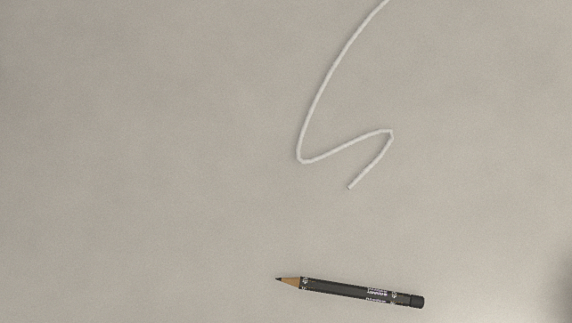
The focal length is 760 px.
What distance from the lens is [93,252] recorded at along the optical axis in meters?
0.468

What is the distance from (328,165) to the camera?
0.479m

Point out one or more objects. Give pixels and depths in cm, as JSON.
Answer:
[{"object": "pencil", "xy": [355, 291], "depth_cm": 46.1}]

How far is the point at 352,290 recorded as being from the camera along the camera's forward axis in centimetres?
46.1

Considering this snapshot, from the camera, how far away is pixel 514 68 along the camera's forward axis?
1.610ft

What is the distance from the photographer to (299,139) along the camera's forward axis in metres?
0.477

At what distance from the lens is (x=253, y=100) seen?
484mm

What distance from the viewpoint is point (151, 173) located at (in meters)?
0.476

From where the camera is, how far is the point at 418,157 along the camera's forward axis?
481 mm
